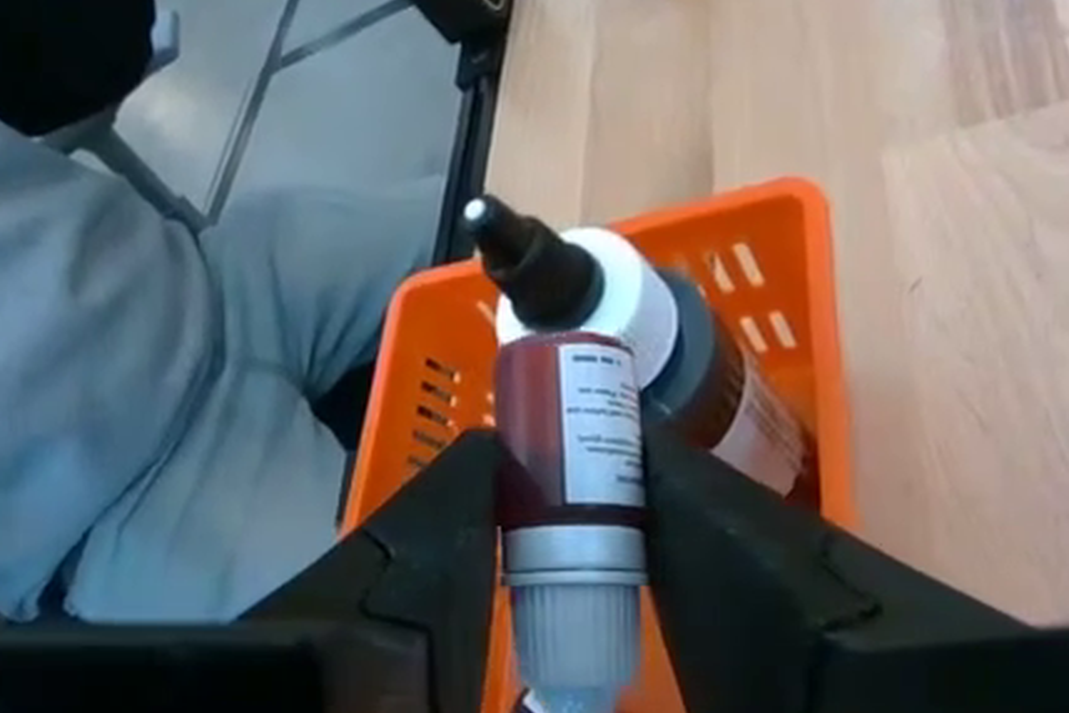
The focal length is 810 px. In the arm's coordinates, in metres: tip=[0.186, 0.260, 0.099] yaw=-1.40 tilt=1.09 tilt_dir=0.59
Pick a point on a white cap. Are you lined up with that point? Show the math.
White cap: pixel (574, 614)
Going straight down, the gripper lands at: (561, 459)
Offset right in the picture ≈ 0.005 m
Offset up in the picture ≈ -0.022 m
Picture right, in the arm's axes = (cos(yaw), sin(yaw)) = (cos(-1.40), sin(-1.40)) = (0.170, -0.985)
Picture up, in the arm's axes = (-sin(yaw), cos(yaw)) = (0.985, 0.170)
Move = offset right * picture right + offset up * picture up = 0.005 * (0.170, -0.985) + (-0.022) * (0.985, 0.170) = (-0.021, -0.009) m
New position = tip + move = (0.186, 0.260) + (-0.021, -0.009) = (0.165, 0.251) m
Distance to move = sqrt((-0.021)^2 + (-0.009)^2) = 0.023 m
Lined up (within 0.02 m)? 0.023 >= 0.02, so no
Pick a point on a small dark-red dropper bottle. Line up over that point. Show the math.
Small dark-red dropper bottle: pixel (571, 430)
Going straight down, the gripper lands at: (561, 459)
Offset right in the picture ≈ 0.010 m
Offset up in the picture ≈ -0.003 m
Picture right, in the arm's axes = (cos(yaw), sin(yaw)) = (cos(-1.40), sin(-1.40)) = (0.170, -0.985)
Picture up, in the arm's axes = (-sin(yaw), cos(yaw)) = (0.985, 0.170)
Move = offset right * picture right + offset up * picture up = 0.010 * (0.170, -0.985) + (-0.003) * (0.985, 0.170) = (-0.001, -0.010) m
New position = tip + move = (0.186, 0.260) + (-0.001, -0.010) = (0.185, 0.250) m
Distance to move = sqrt((-0.001)^2 + (-0.010)^2) = 0.010 m
Lined up to begin with (within 0.02 m)? 0.010 < 0.02, so yes
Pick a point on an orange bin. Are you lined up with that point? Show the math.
Orange bin: pixel (778, 243)
Going straight down, the gripper lands at: (561, 459)
Offset right in the picture ≈ 0.021 m
Offset up in the picture ≈ 0.065 m
Picture right, in the arm's axes = (cos(yaw), sin(yaw)) = (cos(-1.40), sin(-1.40)) = (0.170, -0.985)
Picture up, in the arm's axes = (-sin(yaw), cos(yaw)) = (0.985, 0.170)
Move = offset right * picture right + offset up * picture up = 0.021 * (0.170, -0.985) + 0.065 * (0.985, 0.170) = (0.068, -0.010) m
New position = tip + move = (0.186, 0.260) + (0.068, -0.010) = (0.254, 0.250) m
Distance to move = sqrt(0.068^2 + (-0.010)^2) = 0.069 m
Lined up (within 0.02 m)? 0.069 >= 0.02, so no
